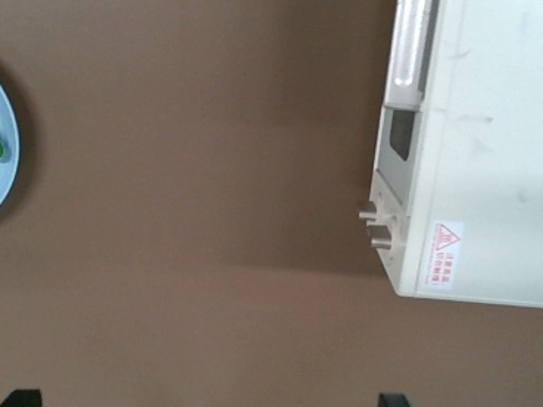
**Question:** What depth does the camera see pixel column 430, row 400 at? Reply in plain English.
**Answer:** Pixel column 430, row 400 is at a depth of 71.3 centimeters.

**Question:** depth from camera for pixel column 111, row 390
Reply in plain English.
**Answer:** The range from the camera to pixel column 111, row 390 is 70.5 centimeters.

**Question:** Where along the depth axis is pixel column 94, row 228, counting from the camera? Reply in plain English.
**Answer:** Pixel column 94, row 228 has a depth from the camera of 64.2 centimeters.

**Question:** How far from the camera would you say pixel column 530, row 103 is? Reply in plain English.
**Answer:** Pixel column 530, row 103 is at a depth of 39.7 centimeters.

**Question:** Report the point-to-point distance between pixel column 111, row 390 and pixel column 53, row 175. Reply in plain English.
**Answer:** From pixel column 111, row 390 to pixel column 53, row 175 it is 28.1 centimeters.

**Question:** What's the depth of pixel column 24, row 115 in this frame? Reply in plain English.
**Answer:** As far as I can tell, pixel column 24, row 115 is 60.1 centimeters from the camera.

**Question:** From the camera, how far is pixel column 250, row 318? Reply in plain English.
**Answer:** The z-distance from the camera to pixel column 250, row 318 is 67.8 centimeters.

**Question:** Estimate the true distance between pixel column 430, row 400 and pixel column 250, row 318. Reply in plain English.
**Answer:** Pixel column 430, row 400 and pixel column 250, row 318 sit about 25.1 centimeters from each other.

